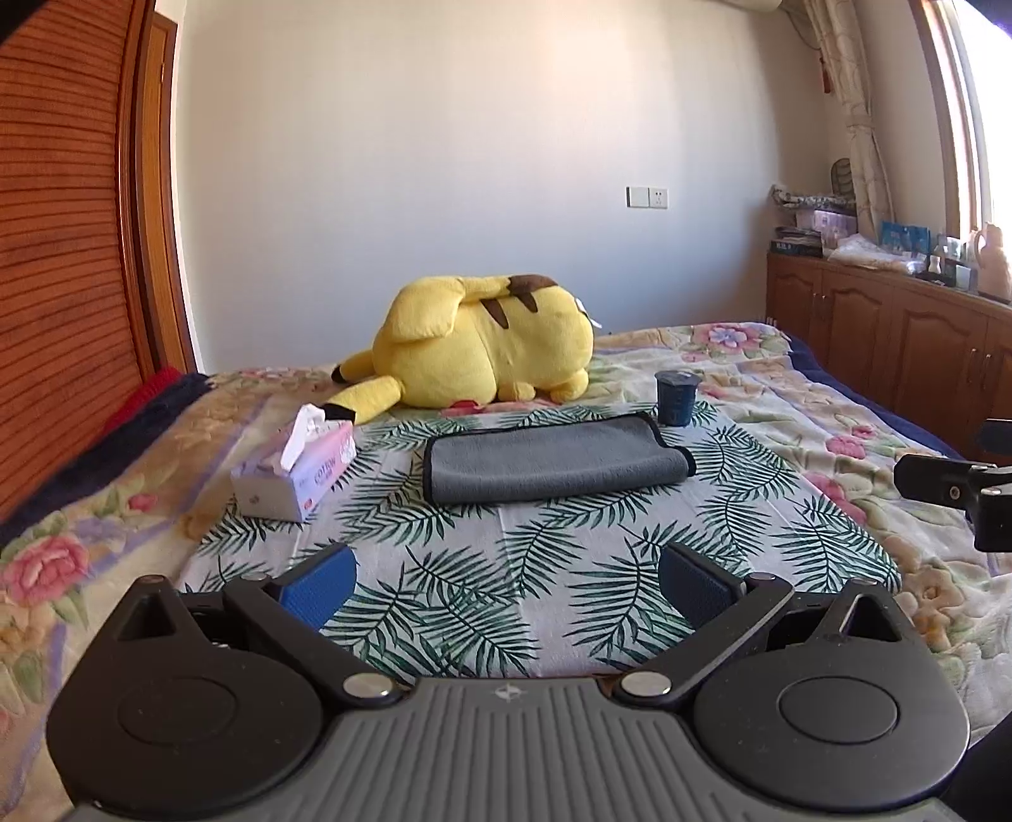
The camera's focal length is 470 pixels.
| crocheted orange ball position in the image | Not visible |
| depth of the dark blue cup | 610 mm |
| pink tissue box position in the image | (295, 472) |
| grey towel position in the image | (554, 465) |
| yellow plush toy pixel | (487, 358) |
